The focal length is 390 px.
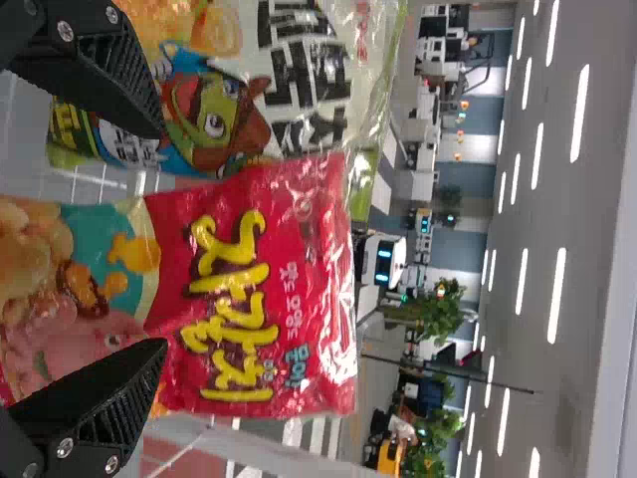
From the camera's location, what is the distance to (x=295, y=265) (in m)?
0.225

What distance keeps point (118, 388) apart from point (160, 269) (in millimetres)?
107

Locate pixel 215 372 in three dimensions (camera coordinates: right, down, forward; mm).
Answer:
(-63, 80, 228)

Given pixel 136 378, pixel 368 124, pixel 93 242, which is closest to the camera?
pixel 136 378

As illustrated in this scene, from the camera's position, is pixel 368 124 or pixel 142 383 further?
pixel 368 124

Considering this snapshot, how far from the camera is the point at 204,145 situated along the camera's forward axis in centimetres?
24.4

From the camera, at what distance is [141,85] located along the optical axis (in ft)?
0.444

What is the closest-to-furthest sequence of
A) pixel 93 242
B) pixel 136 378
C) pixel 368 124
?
pixel 136 378 < pixel 93 242 < pixel 368 124

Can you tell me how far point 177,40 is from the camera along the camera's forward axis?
0.771 ft

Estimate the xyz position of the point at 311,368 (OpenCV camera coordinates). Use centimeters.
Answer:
(-0.7, 8.2, 24.1)

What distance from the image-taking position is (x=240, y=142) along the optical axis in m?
0.242

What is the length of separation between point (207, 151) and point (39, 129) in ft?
0.353

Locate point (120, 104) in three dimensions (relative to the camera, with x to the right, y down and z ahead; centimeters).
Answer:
(-6.8, -4.5, 13.1)

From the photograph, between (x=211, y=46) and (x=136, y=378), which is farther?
(x=211, y=46)

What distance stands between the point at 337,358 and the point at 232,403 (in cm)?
7.0

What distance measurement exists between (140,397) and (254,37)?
0.209 metres

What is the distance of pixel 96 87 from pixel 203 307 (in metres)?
0.122

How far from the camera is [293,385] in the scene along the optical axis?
0.795ft

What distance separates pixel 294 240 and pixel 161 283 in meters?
0.075

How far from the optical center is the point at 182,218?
22.1 centimetres

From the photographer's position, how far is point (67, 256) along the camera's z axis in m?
0.202

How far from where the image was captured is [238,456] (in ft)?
0.919

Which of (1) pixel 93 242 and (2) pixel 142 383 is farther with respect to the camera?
(1) pixel 93 242
